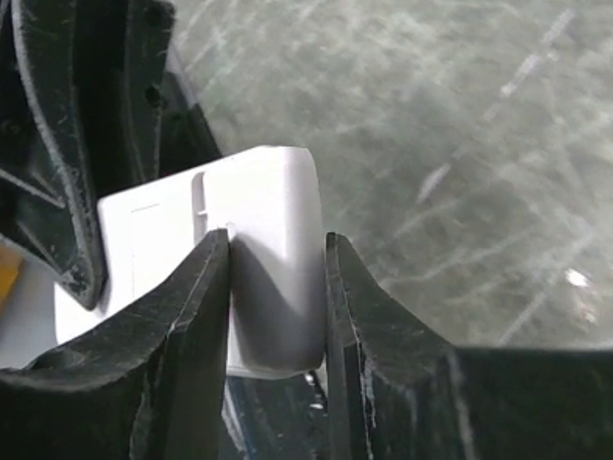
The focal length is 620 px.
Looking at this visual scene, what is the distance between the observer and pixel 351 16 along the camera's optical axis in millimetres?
382

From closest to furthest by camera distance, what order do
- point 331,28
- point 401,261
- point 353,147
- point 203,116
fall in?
point 401,261 → point 353,147 → point 331,28 → point 203,116

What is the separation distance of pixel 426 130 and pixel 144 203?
173 mm

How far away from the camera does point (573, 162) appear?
241 millimetres

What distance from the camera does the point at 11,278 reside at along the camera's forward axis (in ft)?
2.664

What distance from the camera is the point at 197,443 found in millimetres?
93

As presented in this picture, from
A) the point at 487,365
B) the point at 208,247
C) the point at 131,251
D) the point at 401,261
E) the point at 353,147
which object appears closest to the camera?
the point at 487,365

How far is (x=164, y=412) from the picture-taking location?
2.85 inches

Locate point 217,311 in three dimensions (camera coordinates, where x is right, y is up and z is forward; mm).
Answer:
(-15, -14, 107)

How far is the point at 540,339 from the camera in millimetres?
237

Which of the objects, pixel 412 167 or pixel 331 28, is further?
pixel 331 28

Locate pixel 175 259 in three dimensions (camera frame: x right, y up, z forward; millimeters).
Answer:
(-36, -8, 170)

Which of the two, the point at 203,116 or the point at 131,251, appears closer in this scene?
the point at 131,251

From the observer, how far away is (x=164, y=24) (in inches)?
9.57

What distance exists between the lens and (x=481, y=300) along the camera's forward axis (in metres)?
0.261

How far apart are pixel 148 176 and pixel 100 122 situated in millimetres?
27

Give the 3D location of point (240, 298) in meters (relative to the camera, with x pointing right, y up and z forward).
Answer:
(-0.015, -0.015, 0.142)

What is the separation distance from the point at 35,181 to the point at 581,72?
21.8cm

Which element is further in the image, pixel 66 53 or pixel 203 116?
pixel 203 116

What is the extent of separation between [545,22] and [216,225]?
0.635 ft

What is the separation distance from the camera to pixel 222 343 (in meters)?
0.122

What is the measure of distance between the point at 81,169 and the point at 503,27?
0.201 meters

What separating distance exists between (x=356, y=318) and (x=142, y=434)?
3.8cm
